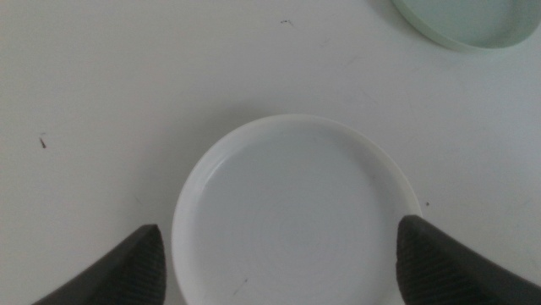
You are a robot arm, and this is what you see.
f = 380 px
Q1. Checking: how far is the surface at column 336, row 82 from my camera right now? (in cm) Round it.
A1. 35 centimeters

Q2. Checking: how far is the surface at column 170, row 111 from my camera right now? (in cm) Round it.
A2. 31 centimeters

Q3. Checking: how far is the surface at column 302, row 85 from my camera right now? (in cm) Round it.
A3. 34 centimeters

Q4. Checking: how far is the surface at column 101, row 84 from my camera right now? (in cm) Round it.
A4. 30 centimeters

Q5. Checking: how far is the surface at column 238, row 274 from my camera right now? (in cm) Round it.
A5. 27 centimeters

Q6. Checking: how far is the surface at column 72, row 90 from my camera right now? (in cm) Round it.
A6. 30 centimeters

